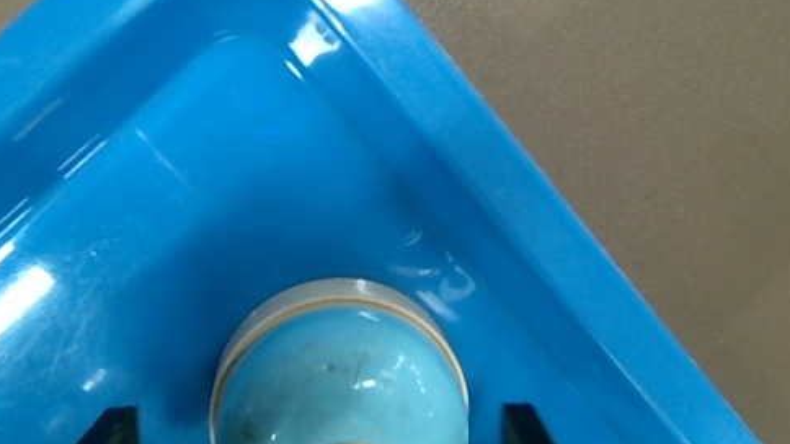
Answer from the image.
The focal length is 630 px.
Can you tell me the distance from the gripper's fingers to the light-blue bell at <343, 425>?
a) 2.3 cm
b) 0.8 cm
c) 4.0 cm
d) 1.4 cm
c)
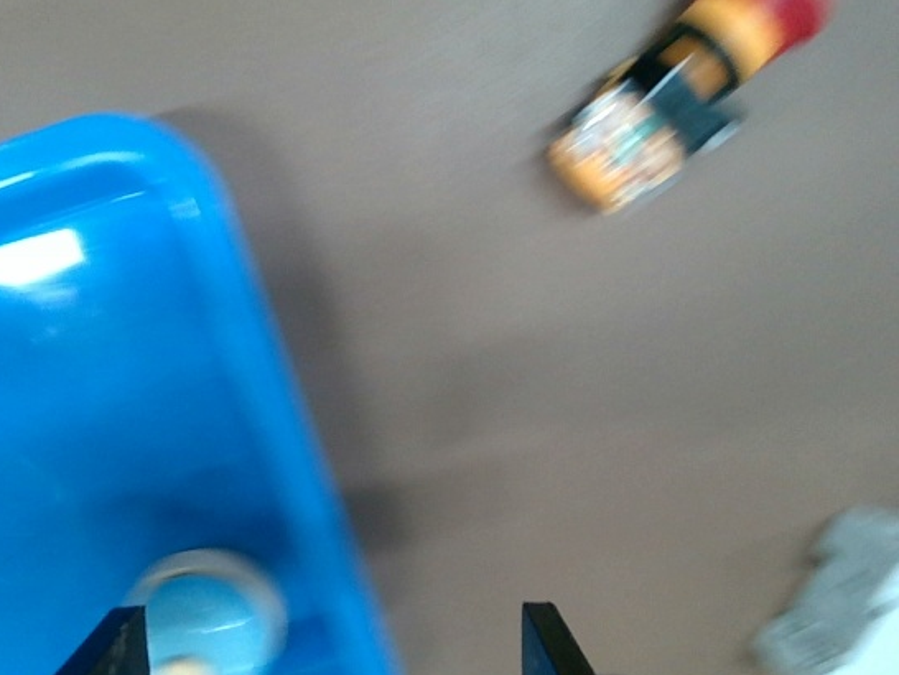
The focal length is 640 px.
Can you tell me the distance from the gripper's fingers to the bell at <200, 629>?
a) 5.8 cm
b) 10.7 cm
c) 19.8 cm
b)
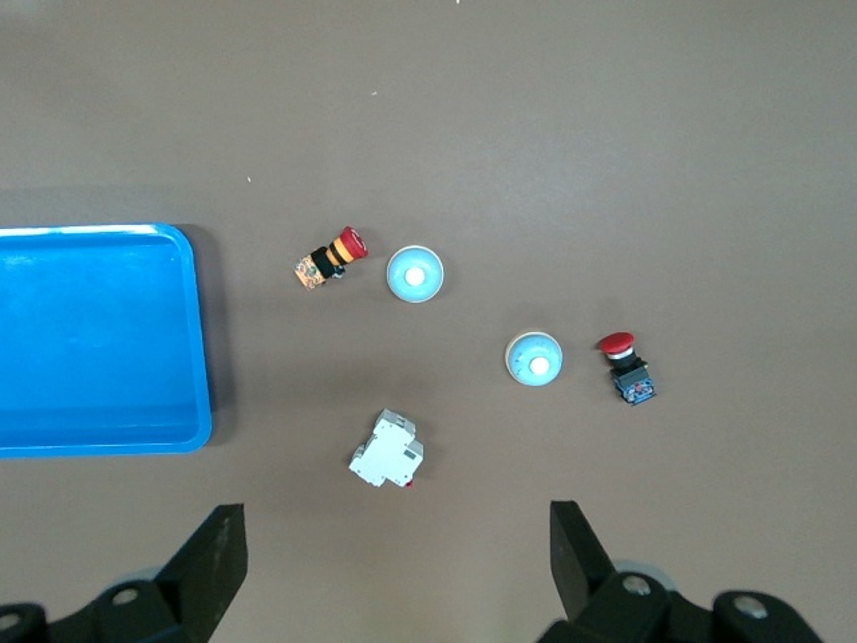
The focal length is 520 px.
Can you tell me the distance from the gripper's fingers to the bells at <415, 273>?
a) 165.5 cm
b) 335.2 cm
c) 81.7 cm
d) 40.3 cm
d)
